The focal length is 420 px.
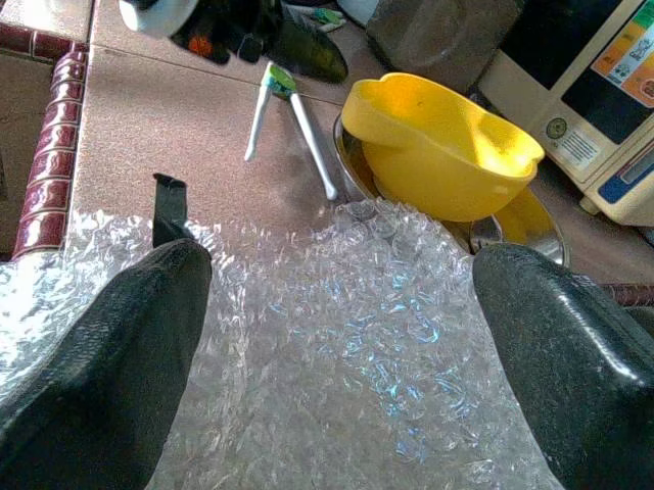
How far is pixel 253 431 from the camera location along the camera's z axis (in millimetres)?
110

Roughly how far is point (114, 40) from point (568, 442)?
0.319 meters

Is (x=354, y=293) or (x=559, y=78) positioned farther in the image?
(x=559, y=78)

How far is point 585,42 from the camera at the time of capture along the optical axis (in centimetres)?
35.9

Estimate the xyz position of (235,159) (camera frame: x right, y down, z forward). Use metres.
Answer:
(-0.050, -0.044, 0.232)

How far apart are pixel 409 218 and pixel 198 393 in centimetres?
10.5

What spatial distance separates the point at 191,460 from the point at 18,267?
0.271 ft

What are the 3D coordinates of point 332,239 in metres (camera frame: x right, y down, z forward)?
(0.003, 0.001, 0.168)

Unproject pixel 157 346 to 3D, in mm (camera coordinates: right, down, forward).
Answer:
(-28, 18, 69)

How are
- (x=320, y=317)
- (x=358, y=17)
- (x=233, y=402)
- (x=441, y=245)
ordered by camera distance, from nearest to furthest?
(x=233, y=402) < (x=320, y=317) < (x=441, y=245) < (x=358, y=17)

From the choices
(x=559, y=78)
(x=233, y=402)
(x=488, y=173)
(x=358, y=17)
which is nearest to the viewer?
(x=233, y=402)

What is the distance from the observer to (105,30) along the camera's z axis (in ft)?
0.905

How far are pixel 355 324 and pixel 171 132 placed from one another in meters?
0.155

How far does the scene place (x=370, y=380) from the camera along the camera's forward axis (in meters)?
0.129

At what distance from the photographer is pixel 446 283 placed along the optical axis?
16.3 centimetres

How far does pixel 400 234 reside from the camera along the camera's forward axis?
0.171 metres

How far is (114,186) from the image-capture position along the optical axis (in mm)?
184

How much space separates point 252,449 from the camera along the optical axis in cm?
10.7

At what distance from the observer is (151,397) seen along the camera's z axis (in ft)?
0.221

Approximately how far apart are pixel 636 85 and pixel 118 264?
0.389 m

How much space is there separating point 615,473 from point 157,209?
0.176 m

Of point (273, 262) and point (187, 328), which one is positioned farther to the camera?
point (273, 262)

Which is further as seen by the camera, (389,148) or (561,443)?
(389,148)
